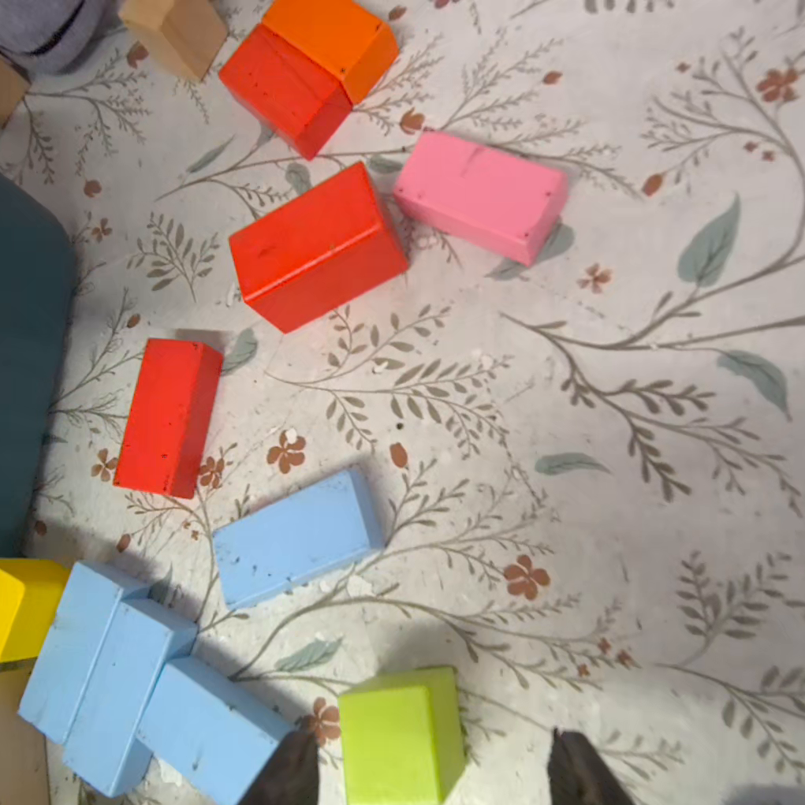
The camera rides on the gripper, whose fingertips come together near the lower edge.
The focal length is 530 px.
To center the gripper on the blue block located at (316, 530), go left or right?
Left, I think.
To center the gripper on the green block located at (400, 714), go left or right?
Left, I think.
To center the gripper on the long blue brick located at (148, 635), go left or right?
Left, I think.
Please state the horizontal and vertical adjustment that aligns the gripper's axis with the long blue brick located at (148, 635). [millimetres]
Move 110 millimetres to the left and 57 millimetres down.
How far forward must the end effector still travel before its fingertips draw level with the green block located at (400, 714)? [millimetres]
Around 45 millimetres to go.
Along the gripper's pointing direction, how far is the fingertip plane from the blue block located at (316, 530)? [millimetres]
Around 97 millimetres to go.
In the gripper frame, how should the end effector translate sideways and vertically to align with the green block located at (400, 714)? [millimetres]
Aligning the claw with the green block located at (400, 714) in the tool frame takes 11 millimetres to the left and 42 millimetres down.
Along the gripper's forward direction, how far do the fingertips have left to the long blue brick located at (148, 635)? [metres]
0.089 metres ahead.
